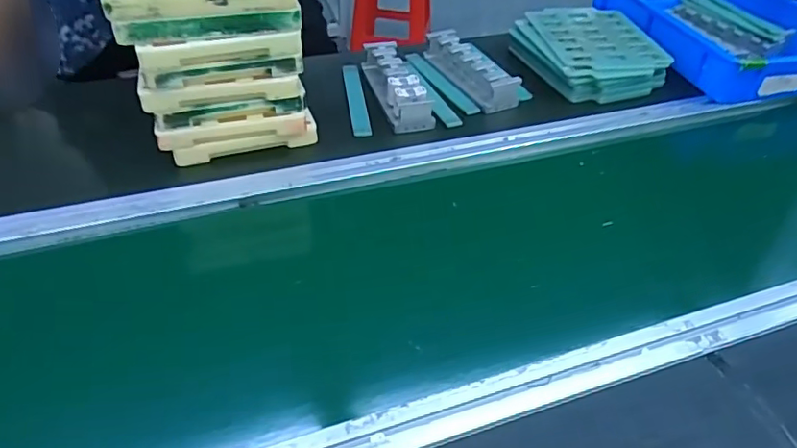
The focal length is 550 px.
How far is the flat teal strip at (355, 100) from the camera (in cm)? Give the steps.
Edge pixels: (349, 64), (363, 137)
Physical size ≈ 11.0 cm
Size in pixels = √((363 - 349)² + (137 - 64)²) = 74 px
Depth = focal length × physical size / size in pixels = 550 × 11.0 / 74 = 81.8 cm
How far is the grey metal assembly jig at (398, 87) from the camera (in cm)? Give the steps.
Edge pixels: (375, 43), (422, 131)
Physical size ≈ 14.6 cm
Size in pixels = √((422 - 375)² + (131 - 43)²) = 100 px
Depth = focal length × physical size / size in pixels = 550 × 14.6 / 100 = 80.3 cm
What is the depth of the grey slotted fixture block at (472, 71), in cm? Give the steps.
Edge pixels: (427, 35), (519, 101)
Physical size ≈ 17.6 cm
Size in pixels = √((519 - 427)² + (101 - 35)²) = 113 px
Depth = focal length × physical size / size in pixels = 550 × 17.6 / 113 = 85.7 cm
